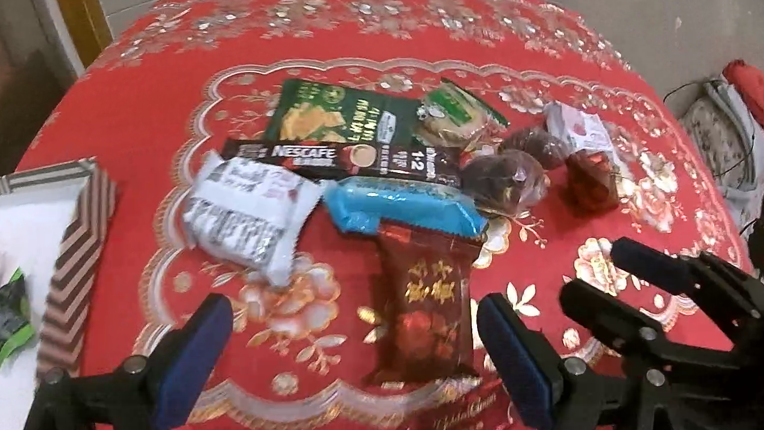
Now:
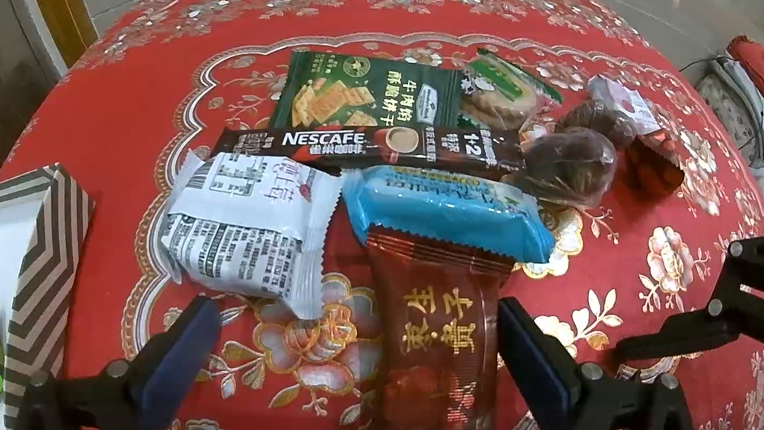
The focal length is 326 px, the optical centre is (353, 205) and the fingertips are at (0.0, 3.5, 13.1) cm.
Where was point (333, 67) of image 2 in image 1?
[315, 93]
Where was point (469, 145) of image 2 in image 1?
[415, 161]
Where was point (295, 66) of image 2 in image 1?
[286, 91]
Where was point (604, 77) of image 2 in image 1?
[560, 103]
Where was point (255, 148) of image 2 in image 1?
[253, 157]
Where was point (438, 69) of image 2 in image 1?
[401, 97]
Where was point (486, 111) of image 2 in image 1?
[435, 133]
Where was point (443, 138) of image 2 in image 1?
[395, 155]
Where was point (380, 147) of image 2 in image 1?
[345, 161]
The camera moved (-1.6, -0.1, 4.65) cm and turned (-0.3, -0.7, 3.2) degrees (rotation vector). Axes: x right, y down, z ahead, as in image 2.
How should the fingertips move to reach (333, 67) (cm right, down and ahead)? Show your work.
Same point in image 1: (315, 93)
Lens distortion: too large to triangulate
Depth by eye ≈ 16.2 cm
Right of the camera ≈ -1.1 cm
Down from the camera ≈ -7.4 cm
Offset = (right, down, depth) − fingertips = (-1.1, -7.4, 16.2) − (0.0, 3.5, 13.1) = (-1.1, -10.9, 3.1) cm
Between the fingers? no
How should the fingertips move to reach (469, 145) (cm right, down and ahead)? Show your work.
Same point in image 1: (415, 161)
Lens distortion: too large to triangulate
Depth by eye ≈ 13.7 cm
Right of the camera ≈ 5.2 cm
Down from the camera ≈ -2.7 cm
Offset = (right, down, depth) − fingertips = (5.2, -2.7, 13.7) − (0.0, 3.5, 13.1) = (5.2, -6.2, 0.6) cm
Between the fingers? no
